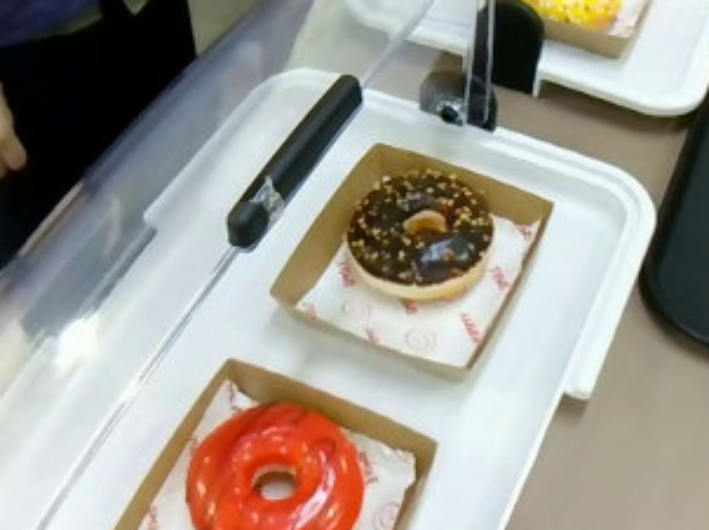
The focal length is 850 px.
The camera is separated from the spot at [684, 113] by 25.0 in.
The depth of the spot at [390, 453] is 18.3 in.
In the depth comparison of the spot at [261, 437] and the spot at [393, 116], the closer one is the spot at [261, 437].
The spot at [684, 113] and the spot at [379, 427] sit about 14.4 in from each other.
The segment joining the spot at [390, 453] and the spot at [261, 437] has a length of 2.9 in.
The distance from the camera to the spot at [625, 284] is 20.5 in.
